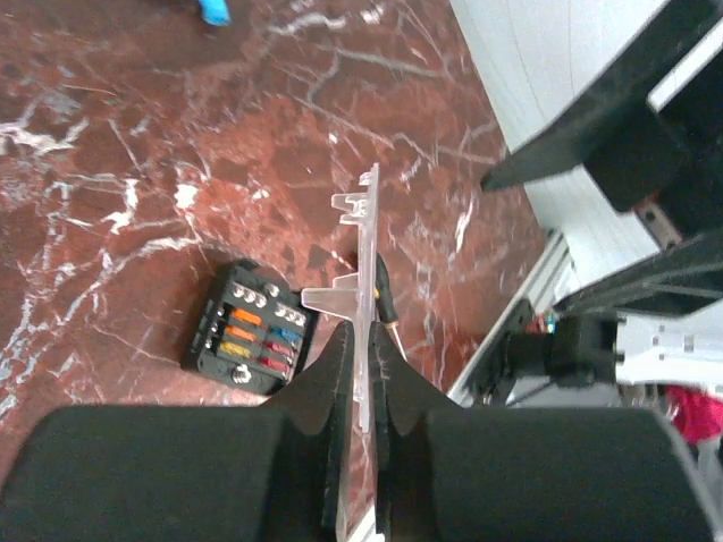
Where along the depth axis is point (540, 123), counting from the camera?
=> 28.5 in.
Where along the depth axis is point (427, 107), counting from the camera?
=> 22.4 in.
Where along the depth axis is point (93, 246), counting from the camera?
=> 11.4 in.
